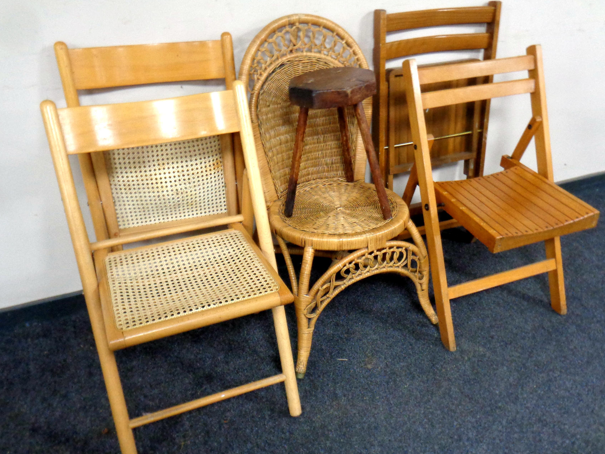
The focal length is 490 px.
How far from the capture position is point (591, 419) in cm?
132

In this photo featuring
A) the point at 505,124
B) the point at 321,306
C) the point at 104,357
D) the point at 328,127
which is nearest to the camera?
the point at 104,357

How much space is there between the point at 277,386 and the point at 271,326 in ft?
0.90

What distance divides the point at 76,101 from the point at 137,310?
670mm

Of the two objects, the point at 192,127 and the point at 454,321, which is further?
the point at 454,321

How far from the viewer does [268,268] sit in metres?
1.25

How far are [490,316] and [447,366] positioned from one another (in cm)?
31

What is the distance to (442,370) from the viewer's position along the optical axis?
1504 millimetres

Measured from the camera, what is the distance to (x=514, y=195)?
1.56 m

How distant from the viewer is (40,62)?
1454mm

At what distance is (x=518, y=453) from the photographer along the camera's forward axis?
4.08ft

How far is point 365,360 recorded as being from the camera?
1555 millimetres

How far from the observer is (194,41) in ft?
4.86

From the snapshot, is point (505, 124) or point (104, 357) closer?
point (104, 357)

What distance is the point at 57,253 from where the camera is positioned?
1734 mm

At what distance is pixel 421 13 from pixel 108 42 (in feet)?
3.43

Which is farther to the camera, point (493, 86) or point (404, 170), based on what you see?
point (404, 170)

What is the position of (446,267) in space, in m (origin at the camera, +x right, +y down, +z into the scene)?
(0.59, 0.16, 1.99)

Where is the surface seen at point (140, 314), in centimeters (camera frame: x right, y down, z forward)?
(-36, 20, 110)

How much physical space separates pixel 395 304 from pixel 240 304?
0.84 metres

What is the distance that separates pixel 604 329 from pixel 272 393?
1.14 m

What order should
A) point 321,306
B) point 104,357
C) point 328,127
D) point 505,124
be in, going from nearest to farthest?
point 104,357 → point 321,306 → point 328,127 → point 505,124

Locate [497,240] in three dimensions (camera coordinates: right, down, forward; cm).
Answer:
(53, 4, 133)
